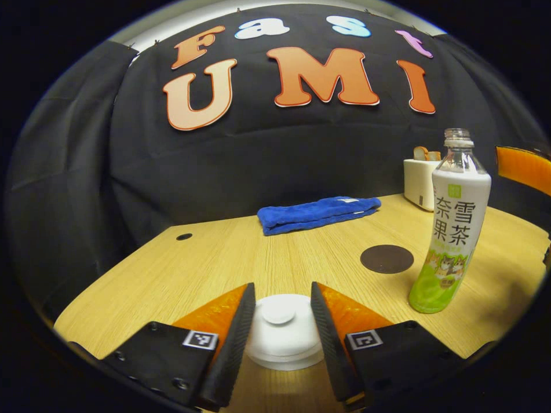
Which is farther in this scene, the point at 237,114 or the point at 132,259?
the point at 237,114

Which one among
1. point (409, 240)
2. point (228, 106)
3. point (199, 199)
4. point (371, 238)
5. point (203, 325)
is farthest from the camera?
point (199, 199)

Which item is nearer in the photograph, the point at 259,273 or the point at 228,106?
the point at 259,273

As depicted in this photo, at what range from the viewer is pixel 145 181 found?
2.118ft

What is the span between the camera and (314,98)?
1.711ft

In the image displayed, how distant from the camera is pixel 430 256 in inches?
5.39

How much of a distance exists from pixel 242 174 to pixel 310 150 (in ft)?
0.832

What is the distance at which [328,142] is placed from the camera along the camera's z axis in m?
0.577

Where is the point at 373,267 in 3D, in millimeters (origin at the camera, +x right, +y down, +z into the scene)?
(172, 122, 277)

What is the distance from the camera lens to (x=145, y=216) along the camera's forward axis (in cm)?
70.1

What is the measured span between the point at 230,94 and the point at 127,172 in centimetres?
57.4

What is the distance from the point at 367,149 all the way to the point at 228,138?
1.623 feet

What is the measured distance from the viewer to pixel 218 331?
71 millimetres

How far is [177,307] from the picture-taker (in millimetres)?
233

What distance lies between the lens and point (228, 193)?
0.664 metres

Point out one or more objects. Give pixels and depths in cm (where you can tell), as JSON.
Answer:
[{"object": "water bottle", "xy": [449, 230]}, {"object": "wooden table", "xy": [234, 253], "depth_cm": 43.3}, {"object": "teacup lid", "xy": [283, 331], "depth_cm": 10.5}]

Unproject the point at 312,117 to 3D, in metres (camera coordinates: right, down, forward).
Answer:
(0.120, -0.338, 0.548)

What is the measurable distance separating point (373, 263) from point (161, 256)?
1.716 ft
